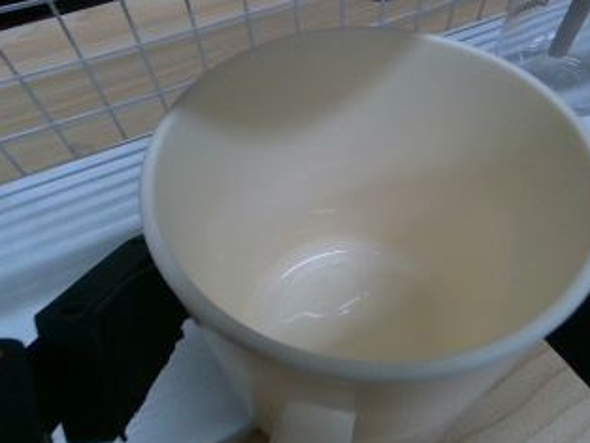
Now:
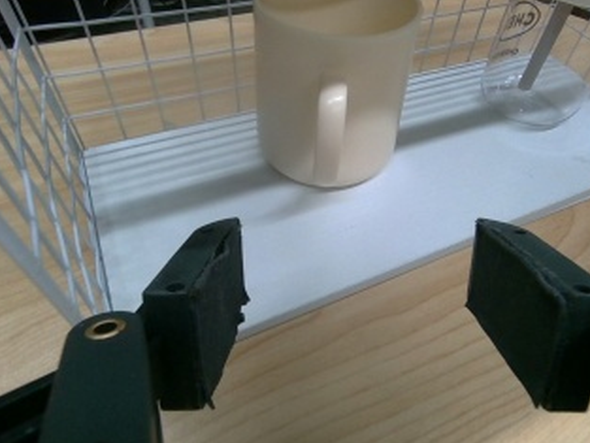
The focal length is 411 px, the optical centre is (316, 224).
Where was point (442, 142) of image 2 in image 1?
hidden
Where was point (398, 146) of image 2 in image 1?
hidden
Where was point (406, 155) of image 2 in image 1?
hidden
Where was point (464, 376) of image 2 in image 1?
out of view
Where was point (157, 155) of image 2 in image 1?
[57, 199]
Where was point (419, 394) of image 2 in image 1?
out of view
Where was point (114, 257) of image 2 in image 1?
out of view
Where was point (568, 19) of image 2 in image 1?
out of view
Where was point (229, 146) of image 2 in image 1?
hidden
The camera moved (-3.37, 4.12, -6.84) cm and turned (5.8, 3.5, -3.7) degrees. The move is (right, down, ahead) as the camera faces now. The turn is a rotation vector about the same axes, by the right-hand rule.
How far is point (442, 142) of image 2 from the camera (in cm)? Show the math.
Same point in image 1: hidden, so can't triangulate
Estimated depth ≈ 27.4 cm
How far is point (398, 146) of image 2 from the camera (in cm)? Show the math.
Same point in image 1: hidden, so can't triangulate
Estimated depth ≈ 26.8 cm
